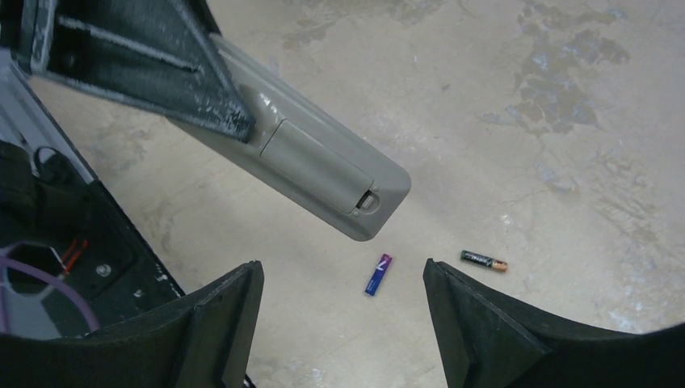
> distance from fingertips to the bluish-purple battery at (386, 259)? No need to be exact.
around 209 millimetres
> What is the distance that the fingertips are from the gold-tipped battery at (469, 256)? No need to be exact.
around 228 millimetres
